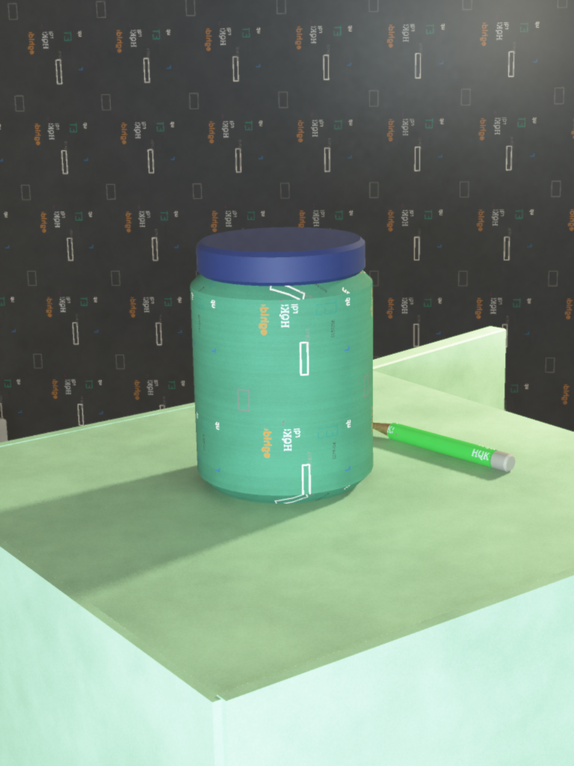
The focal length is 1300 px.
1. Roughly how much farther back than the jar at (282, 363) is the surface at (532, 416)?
2.495 m.
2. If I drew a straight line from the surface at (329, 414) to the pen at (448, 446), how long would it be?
0.093 m.
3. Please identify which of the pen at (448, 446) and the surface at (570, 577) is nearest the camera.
The surface at (570, 577).
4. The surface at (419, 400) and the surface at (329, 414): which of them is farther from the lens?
The surface at (419, 400).
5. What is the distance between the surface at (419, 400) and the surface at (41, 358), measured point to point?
2.500 m.
